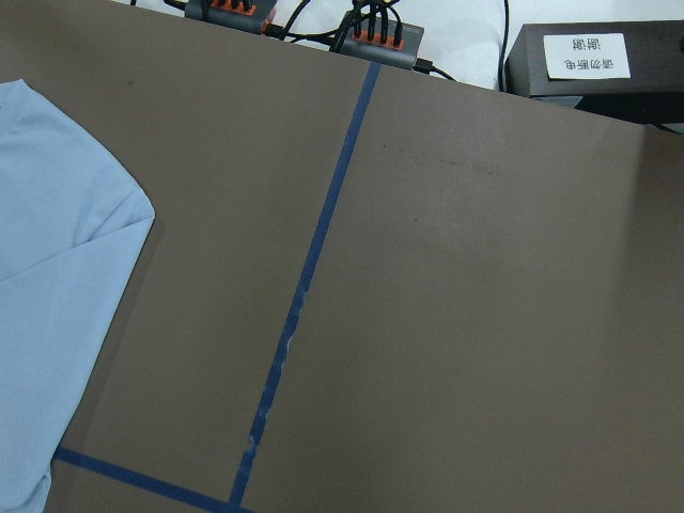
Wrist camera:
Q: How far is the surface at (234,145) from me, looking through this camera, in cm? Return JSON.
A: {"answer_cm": 44.6}
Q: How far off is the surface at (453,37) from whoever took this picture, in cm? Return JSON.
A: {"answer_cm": 57.3}
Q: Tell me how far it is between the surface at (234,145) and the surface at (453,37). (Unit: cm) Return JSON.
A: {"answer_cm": 30.1}
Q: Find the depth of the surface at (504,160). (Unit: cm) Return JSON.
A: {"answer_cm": 43.4}
